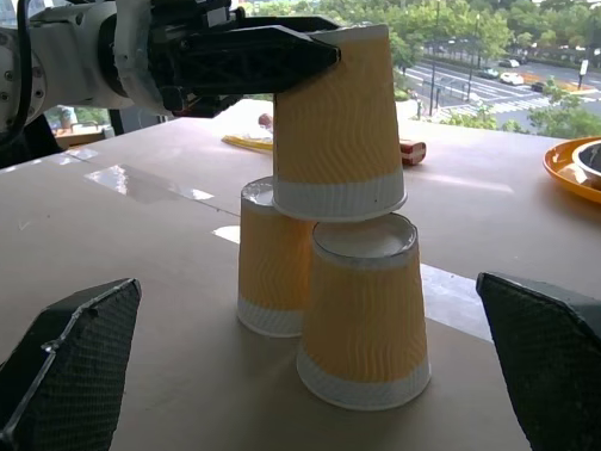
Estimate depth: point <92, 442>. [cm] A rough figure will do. 7
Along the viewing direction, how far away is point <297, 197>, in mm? 233
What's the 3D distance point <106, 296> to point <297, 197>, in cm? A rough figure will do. 16
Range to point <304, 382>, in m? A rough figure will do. 0.26
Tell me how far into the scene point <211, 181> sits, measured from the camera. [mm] 586
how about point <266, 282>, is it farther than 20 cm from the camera Yes
